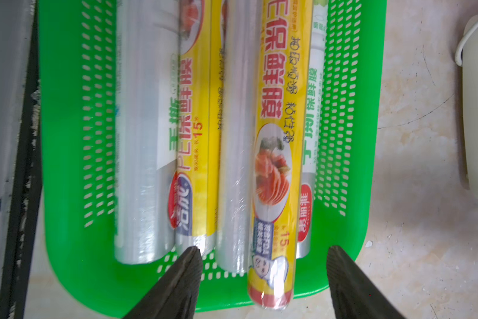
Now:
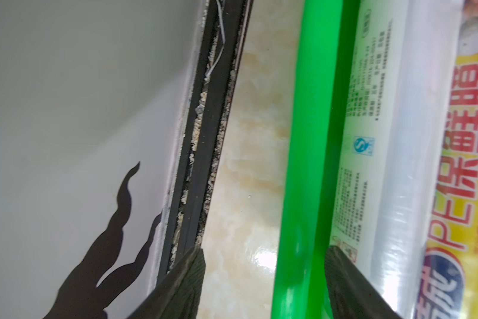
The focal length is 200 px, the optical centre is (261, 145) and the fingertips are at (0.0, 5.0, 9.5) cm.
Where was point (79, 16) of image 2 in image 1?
out of view
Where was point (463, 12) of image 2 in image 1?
[179, 28]
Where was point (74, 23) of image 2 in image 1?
out of view
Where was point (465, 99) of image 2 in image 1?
[183, 81]
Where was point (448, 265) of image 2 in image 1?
[184, 180]
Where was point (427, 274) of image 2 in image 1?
[177, 190]
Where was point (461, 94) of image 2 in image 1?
[181, 77]
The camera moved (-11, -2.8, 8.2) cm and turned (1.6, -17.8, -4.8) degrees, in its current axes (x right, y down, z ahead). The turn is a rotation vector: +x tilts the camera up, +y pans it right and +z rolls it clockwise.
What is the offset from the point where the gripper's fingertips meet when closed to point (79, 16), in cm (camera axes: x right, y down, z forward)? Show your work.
In image 1: out of view, so can't triangulate
Depth: about 11.5 cm
Right of the camera: about -10.6 cm
Down from the camera: about -7.0 cm
Offset = (right, down, depth) - fingertips = (-10.6, -7.0, 11.5) - (0.0, 5.0, 9.5) = (-10.6, -12.0, 2.0) cm
Is that point where the fingertips would close? no
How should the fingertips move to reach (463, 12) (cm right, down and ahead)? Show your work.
In image 1: (179, 28)
Lens distortion: small
Corrected for the turn = (179, 28) rotated by (-1.6, 17.8, 4.8) degrees = (255, 39)
Disparity in x = 255 - 463 = -208 px
Pixels from centre = 255 - 261 = -6 px
Depth = (focal length * move right - pixels from centre * move ahead) / disparity = (200 * (-11) - (-6) * 8.2) / (-208) = (-2200 - (-49.2)) / (-208) = -2150.8 / (-208) = 10.3 cm
Right of the camera: about 10.5 cm
Down from the camera: about -6.5 cm
Offset = (right, down, depth) - fingertips = (10.5, -6.5, 10.3) - (0.0, 5.0, 9.5) = (10.5, -11.5, 0.8) cm
Is that point where the fingertips would close? no
